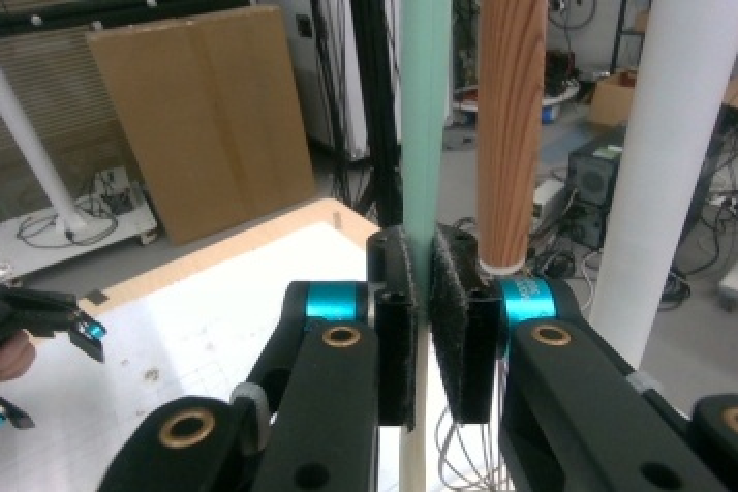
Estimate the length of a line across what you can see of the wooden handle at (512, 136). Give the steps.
Real span ≈ 1.6 cm
Opposite edges: (478, 135), (538, 138)
Span in pixels = √((538 - 478)² + (138 - 135)²) = 60 px
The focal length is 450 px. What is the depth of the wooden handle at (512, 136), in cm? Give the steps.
Distance from the camera = focal length · real span / span in pixels = 450 · 1.6 / 60 = 12.0 cm
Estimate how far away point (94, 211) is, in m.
2.20
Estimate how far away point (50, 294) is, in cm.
42.6
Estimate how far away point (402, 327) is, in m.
0.08
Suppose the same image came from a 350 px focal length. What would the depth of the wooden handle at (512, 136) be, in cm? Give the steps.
Distance from the camera = focal length · real span / span in pixels = 350 · 1.6 / 60 = 9.3 cm
